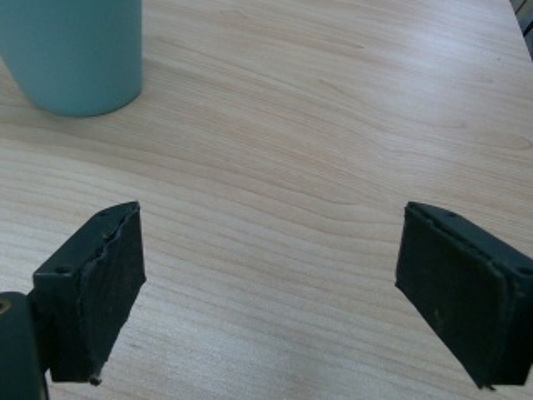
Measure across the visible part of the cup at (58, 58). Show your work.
Actual size ≈ 6.6 cm
Edge pixels: (2, 58), (140, 58)
Size in pixels = 140 - 2 = 138 px
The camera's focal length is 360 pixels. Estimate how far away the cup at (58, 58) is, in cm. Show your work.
Distance from the camera = focal length × actual size / size in pixels = 360 × 6.6 / 138 = 17.2 cm
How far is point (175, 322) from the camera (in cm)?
13.8
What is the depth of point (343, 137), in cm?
21.0
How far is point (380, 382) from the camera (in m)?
0.134
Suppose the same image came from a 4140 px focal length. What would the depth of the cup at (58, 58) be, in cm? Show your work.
Distance from the camera = focal length × actual size / size in pixels = 4140 × 6.6 / 138 = 198.0 cm
